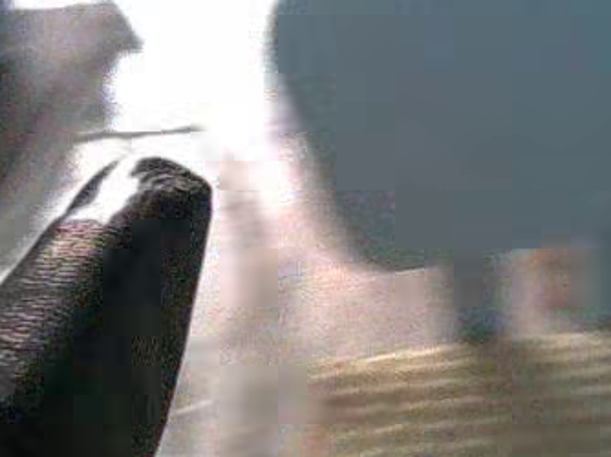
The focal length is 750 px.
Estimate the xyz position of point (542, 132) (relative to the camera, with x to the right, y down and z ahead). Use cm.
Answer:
(12.4, -5.0, 37.9)

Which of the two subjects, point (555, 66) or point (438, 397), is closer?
point (555, 66)

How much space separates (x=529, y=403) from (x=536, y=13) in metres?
0.225

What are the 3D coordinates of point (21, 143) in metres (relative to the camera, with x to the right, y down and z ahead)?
(-0.249, -0.077, 0.694)

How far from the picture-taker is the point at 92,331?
7.3cm

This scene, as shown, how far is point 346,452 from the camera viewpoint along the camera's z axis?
443 mm

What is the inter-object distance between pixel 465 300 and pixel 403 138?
13.2 centimetres

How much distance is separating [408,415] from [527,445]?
70mm

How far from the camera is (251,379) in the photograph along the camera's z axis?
95.1cm

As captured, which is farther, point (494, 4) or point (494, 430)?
point (494, 430)

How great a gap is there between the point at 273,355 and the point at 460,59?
668 millimetres

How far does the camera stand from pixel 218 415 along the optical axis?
3.056 ft

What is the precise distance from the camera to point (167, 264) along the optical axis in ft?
0.294

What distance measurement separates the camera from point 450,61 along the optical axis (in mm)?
353

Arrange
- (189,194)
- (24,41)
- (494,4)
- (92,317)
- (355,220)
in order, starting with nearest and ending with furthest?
(92,317) → (189,194) → (494,4) → (355,220) → (24,41)

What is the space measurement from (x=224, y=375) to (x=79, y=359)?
0.912 m

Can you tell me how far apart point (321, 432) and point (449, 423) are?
0.254 feet

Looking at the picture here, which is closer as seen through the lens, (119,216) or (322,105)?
(119,216)

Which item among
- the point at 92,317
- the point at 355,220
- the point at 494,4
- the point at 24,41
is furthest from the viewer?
the point at 24,41

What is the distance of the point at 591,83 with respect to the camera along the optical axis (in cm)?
36.0

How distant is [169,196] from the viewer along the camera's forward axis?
9.2 cm

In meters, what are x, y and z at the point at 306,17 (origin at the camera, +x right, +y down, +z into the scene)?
(0.001, -0.097, 0.340)

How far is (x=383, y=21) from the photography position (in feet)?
1.118
